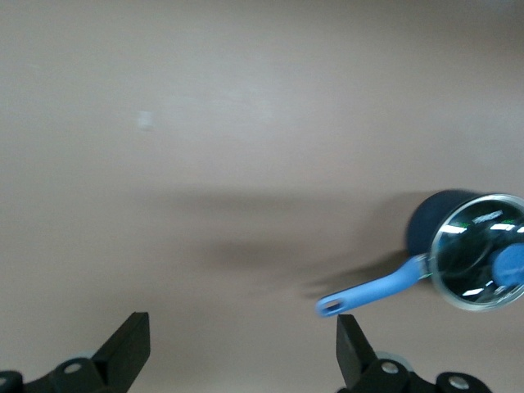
Estimate the lid's position minus the fingertip point, component-wise along the camera axes x right, y down, z forward, in centimetres.
(30.0, -1.6, 26.6)

the fingertips are the origin. camera axes are x right, y down, z forward. where is the handle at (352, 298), in centimetres?
(13.1, 7.2, 26.9)

